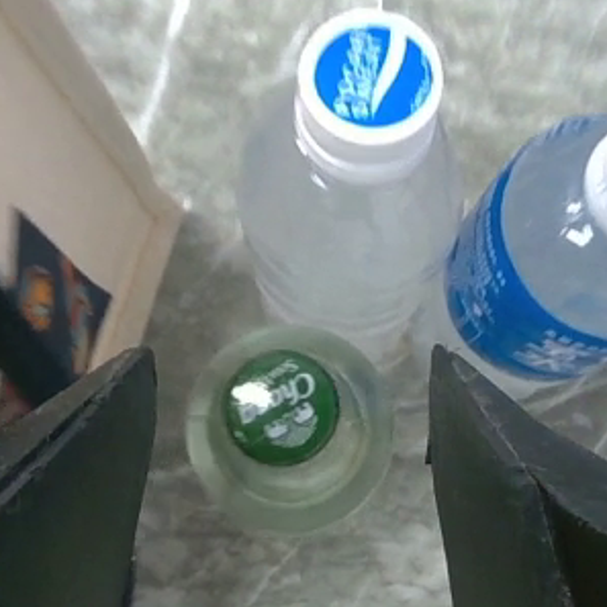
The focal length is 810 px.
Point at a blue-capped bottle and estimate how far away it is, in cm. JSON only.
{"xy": [348, 184], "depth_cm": 18.2}
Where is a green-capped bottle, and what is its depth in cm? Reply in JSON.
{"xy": [289, 413], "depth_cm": 18.4}
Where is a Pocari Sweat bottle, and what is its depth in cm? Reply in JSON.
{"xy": [579, 256], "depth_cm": 19.2}
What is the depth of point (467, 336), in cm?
25.5
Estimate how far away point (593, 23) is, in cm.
40.0
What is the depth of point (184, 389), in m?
0.35
